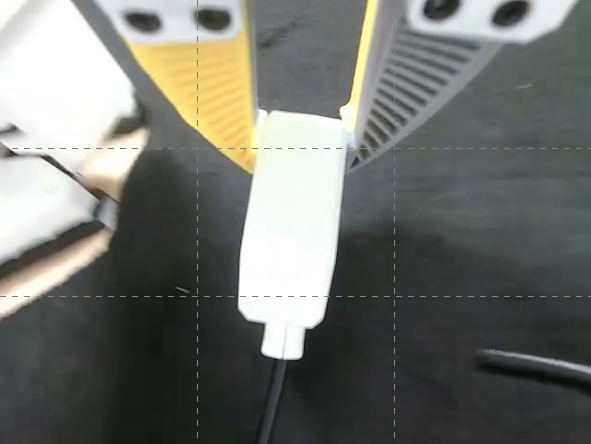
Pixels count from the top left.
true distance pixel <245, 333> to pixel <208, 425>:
2.8 cm
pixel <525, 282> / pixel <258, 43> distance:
15.8 cm
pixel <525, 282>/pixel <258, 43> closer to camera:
pixel <525, 282>
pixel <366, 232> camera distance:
14.3 cm
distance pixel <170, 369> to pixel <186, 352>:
0.7 cm
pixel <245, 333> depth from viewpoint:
13.5 cm
